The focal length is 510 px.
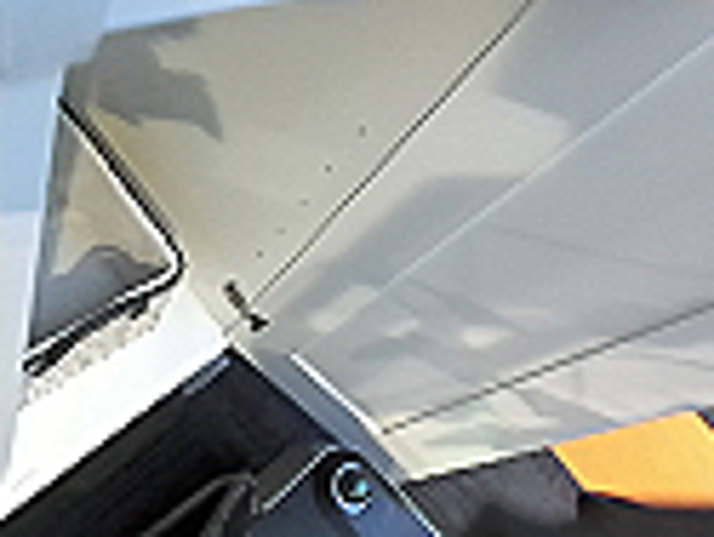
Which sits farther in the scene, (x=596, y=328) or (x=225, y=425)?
(x=225, y=425)

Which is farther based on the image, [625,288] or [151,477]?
[151,477]

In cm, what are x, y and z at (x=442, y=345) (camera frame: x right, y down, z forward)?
(10.6, 9.7, 65.2)

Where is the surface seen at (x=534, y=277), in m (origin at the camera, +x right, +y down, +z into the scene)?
(0.177, 0.009, 0.532)

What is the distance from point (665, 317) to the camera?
48.9 centimetres

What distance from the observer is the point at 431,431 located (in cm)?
76.7

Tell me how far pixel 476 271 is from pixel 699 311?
19.6cm

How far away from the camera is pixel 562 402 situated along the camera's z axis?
60.7 centimetres

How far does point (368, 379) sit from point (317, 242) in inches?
9.49

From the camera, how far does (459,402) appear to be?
27.40 inches

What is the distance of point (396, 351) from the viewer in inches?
27.62

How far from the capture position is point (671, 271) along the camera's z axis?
0.464 m

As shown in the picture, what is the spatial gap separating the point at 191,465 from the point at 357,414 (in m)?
0.287

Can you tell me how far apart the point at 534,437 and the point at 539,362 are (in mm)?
130

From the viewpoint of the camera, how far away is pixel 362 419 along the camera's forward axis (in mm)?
842

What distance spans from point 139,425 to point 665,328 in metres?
0.732

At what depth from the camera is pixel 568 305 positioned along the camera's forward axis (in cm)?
53.3

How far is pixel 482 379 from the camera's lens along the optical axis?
65.0 centimetres

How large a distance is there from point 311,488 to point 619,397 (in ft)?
1.203

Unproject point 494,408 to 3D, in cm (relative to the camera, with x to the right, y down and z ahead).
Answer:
(17.4, 18.0, 66.8)
